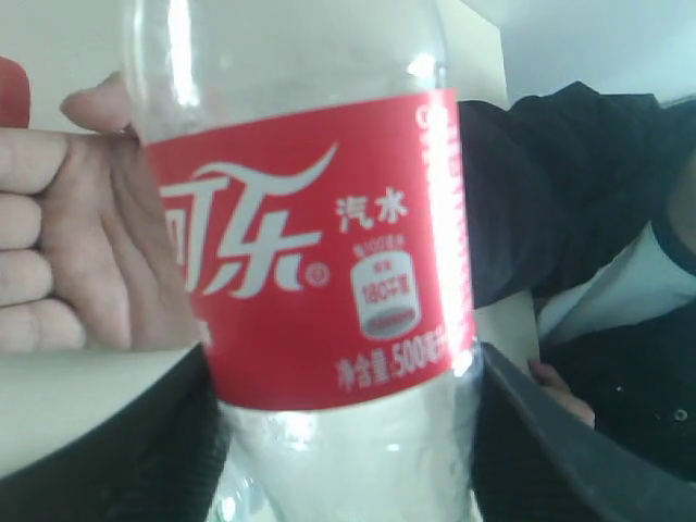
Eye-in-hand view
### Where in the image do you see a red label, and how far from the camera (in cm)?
(310, 250), 8cm

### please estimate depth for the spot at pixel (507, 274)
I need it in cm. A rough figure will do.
39

